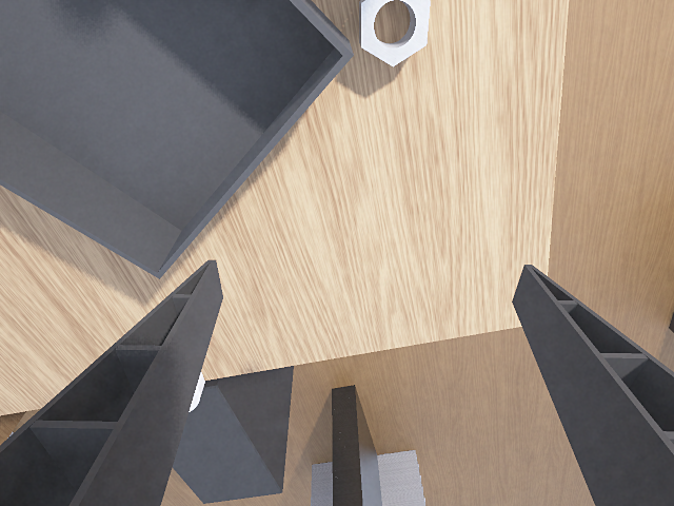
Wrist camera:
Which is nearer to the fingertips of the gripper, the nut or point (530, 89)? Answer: the nut
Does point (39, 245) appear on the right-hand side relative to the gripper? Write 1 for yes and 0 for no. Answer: 0
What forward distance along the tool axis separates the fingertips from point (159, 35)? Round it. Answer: 17 centimeters
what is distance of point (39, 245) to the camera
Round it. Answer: 34 centimeters
